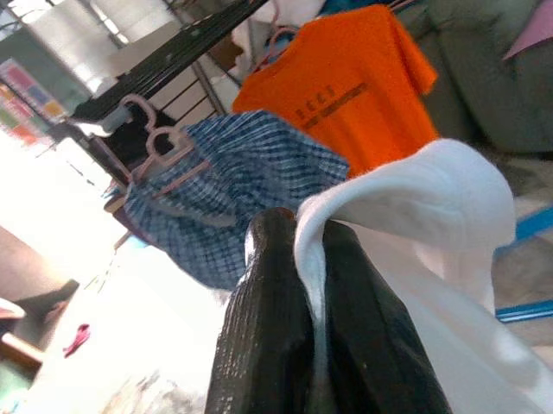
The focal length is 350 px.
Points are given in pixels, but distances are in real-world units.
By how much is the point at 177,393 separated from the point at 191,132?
99.4 centimetres

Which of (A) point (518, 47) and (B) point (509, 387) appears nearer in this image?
(B) point (509, 387)

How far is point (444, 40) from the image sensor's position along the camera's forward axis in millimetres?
961

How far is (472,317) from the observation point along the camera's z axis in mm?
99

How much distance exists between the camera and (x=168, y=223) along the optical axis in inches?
29.44

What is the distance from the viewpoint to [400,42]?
694 millimetres

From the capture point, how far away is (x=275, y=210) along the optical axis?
0.274 ft

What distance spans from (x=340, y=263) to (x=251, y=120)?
58.4 cm

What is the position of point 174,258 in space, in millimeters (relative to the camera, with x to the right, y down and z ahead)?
(-226, 112, 762)

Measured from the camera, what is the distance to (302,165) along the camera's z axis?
25.45 inches

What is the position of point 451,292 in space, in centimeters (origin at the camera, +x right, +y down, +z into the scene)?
(4.9, 2.4, 9.9)

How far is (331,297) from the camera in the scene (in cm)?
6.1

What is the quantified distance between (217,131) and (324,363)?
0.612 meters

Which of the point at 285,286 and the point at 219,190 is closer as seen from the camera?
the point at 285,286

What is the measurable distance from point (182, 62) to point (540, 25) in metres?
0.787

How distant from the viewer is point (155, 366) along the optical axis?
55.16 inches

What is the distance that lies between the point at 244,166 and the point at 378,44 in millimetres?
364

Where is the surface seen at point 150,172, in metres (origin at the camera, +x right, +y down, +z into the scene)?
(-0.267, -0.071, 0.730)

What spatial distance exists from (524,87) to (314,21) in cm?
56.9

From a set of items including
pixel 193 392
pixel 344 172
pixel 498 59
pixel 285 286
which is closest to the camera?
pixel 285 286

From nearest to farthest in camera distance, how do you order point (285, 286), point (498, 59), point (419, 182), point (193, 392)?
1. point (285, 286)
2. point (419, 182)
3. point (498, 59)
4. point (193, 392)

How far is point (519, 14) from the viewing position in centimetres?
81.5

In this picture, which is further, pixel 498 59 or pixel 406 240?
pixel 498 59
